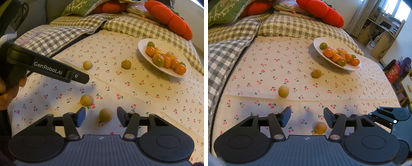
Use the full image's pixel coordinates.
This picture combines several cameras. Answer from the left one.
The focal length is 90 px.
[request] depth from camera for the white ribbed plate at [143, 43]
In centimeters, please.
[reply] Looks like 29.4 centimeters.
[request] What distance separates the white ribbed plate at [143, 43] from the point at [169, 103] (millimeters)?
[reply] 224 millimeters
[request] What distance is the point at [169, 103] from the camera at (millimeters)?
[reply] 196 millimeters from the camera.
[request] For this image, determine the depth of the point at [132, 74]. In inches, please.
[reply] The camera is 10.1 inches from the point at [132, 74].
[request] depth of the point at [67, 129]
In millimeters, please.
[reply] Somewhere near 64 millimeters.
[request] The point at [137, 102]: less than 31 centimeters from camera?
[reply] Yes
